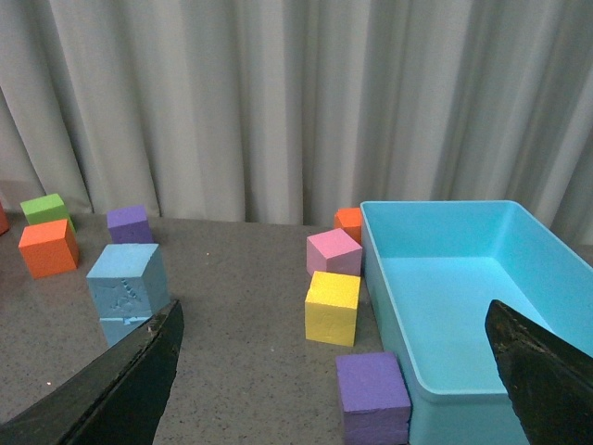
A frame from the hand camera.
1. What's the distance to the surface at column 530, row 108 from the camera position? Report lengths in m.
0.563 metres
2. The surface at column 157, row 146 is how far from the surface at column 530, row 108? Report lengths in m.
0.623 metres
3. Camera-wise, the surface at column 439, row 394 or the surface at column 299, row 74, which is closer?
The surface at column 439, row 394
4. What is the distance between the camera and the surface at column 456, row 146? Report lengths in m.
0.650 metres
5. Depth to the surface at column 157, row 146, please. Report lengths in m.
0.670 metres
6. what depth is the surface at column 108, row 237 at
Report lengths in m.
0.654 metres
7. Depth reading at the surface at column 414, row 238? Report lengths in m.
0.581 metres
